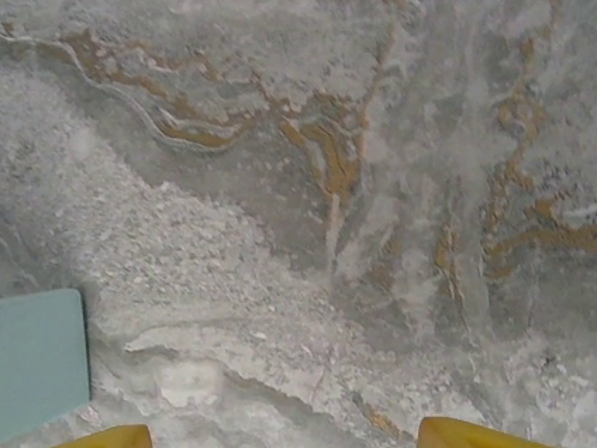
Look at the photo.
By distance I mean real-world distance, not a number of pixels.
As the crow flies, the point at column 316, row 426 to the point at column 404, row 120 is 3.6 inches.
In the real scene, the point at column 221, row 230 and the point at column 397, row 171 are separated by 2.3 inches, point to point.
The point at column 397, row 171 has a depth from the camera of 6.0 inches.
A string stretched from the point at column 118, row 65 to the point at column 485, row 231 would measure 5.2 inches.
Of the point at column 118, row 65 and the point at column 373, row 309, the more distant from the viewpoint is the point at column 118, row 65.
